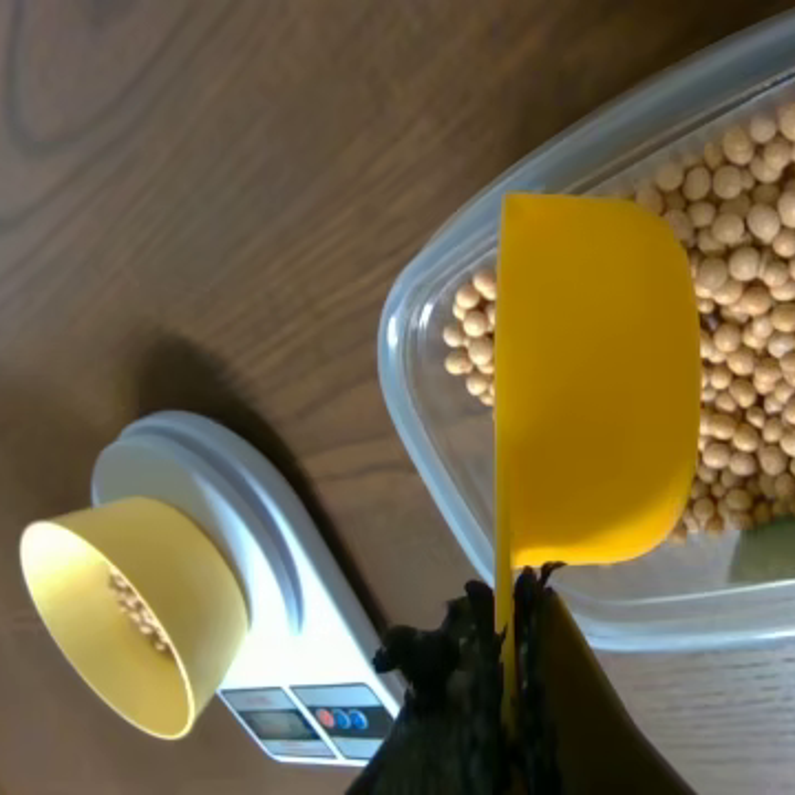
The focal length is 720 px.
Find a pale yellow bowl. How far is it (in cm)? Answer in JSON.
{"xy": [131, 533], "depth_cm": 31.4}
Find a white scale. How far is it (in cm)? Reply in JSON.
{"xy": [303, 692], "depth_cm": 38.4}
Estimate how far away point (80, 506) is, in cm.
48.4
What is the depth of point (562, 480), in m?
0.110
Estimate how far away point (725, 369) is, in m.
0.181
